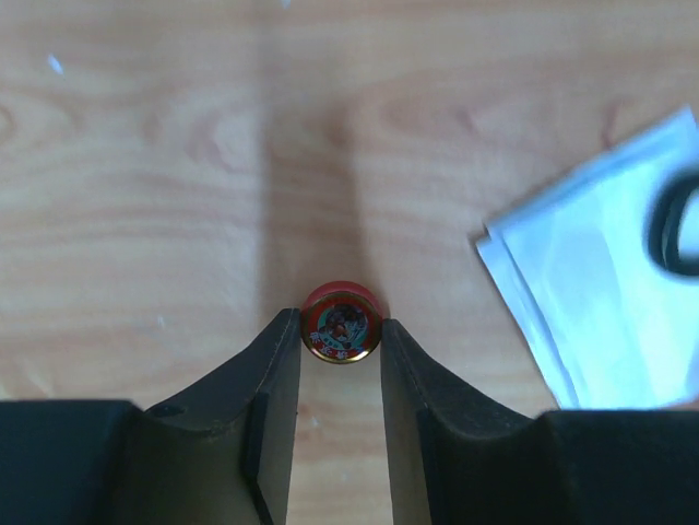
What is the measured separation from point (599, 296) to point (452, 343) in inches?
1.85

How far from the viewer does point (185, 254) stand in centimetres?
14.3

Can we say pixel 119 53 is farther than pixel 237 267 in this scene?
No

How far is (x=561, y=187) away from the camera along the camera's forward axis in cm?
13.7

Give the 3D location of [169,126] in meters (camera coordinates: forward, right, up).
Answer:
(0.129, -0.050, 0.037)

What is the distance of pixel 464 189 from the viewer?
138 mm

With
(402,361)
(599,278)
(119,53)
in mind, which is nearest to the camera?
(402,361)

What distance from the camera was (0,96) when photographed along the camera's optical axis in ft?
0.410

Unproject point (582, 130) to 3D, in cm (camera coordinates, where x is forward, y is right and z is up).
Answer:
(13.3, 6.5, 3.7)

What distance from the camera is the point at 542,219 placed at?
0.137 metres

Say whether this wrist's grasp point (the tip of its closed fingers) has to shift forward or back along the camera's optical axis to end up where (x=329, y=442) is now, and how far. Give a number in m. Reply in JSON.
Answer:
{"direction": "forward", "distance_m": 0.021}

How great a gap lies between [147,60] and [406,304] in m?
0.101

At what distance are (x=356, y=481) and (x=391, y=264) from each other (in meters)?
0.089

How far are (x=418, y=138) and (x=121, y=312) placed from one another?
0.350 ft

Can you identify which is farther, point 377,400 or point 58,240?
point 377,400

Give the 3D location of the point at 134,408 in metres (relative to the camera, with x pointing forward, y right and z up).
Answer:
(0.037, -0.017, -0.012)

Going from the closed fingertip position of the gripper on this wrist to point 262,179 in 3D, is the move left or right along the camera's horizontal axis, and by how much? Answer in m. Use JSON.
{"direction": "left", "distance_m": 0.022}

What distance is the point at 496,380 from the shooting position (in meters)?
0.162

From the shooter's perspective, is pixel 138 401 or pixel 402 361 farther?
pixel 138 401

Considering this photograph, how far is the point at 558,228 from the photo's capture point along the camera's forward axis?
138 millimetres

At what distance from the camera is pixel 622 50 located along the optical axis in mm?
125

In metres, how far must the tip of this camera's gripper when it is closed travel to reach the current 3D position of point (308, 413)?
0.039

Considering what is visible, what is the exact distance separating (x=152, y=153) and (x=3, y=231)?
5.3 cm

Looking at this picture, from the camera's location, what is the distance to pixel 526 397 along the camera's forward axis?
165mm

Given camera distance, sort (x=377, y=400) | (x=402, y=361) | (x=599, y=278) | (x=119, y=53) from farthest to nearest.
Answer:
(x=377, y=400), (x=599, y=278), (x=119, y=53), (x=402, y=361)

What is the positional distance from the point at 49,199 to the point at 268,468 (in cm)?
10.8

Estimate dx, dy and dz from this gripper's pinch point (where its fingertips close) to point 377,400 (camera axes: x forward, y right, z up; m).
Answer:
(0.015, 0.013, -0.028)
